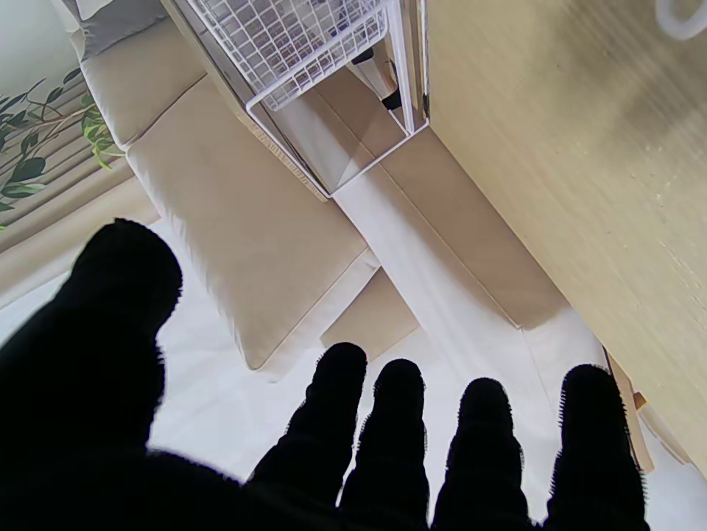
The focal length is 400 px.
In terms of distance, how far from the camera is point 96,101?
0.62 meters

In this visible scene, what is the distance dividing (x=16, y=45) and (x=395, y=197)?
2.319 ft

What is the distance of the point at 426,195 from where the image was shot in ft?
1.82

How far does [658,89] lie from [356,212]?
16.05 inches

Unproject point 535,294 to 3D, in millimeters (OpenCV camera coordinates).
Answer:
(236, 38, 527)

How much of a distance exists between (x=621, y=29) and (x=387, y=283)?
405mm

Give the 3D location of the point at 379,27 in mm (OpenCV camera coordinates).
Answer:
(22, -208, 353)

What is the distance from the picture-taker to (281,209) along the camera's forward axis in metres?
0.57

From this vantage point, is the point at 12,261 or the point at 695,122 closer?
the point at 695,122

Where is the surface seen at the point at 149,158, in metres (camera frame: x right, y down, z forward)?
(-0.302, -0.158, 0.589)

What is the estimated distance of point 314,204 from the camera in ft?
1.86

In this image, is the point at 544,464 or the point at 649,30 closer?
the point at 649,30

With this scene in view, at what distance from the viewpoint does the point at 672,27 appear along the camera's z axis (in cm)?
14.8

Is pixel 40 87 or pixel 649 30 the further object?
pixel 40 87

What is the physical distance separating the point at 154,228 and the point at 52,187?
0.676ft

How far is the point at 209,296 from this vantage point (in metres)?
0.56

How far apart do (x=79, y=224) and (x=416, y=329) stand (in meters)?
0.53

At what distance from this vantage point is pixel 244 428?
544mm

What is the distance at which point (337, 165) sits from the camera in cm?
57.2

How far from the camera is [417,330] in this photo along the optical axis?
21.20 inches

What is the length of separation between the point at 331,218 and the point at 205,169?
0.20 meters
